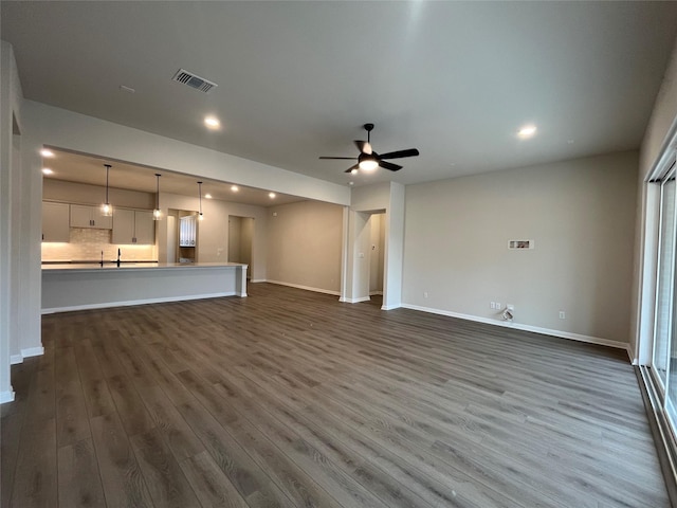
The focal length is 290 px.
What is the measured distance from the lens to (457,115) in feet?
11.0

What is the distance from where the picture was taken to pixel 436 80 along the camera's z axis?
271cm

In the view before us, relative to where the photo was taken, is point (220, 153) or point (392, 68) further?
point (220, 153)

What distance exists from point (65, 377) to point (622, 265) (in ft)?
24.2

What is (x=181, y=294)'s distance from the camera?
7.03 meters

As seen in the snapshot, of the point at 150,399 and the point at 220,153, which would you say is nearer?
the point at 150,399

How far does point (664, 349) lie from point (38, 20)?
254 inches

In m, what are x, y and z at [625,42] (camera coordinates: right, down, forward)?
(2.16, -1.59, 2.15)

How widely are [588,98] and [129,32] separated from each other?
4.24 m

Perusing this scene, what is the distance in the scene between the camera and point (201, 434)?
210cm

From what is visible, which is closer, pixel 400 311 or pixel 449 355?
pixel 449 355

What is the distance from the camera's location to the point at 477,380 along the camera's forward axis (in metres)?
3.12

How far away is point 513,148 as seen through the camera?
4344mm

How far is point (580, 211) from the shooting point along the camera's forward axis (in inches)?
185

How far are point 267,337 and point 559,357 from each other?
4.16m

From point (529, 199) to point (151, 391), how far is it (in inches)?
246

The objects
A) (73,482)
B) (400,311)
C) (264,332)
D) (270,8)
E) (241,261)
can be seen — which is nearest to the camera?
(73,482)

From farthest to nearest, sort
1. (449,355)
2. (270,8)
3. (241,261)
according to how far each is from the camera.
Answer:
(241,261)
(449,355)
(270,8)

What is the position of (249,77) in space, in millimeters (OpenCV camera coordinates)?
(-863, -1700, 2754)

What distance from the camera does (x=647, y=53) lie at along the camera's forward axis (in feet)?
7.39

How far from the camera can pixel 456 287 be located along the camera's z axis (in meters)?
6.08

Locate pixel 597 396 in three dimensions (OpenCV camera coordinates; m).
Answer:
(2.59, 1.42, 2.86)

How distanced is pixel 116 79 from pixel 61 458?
128 inches
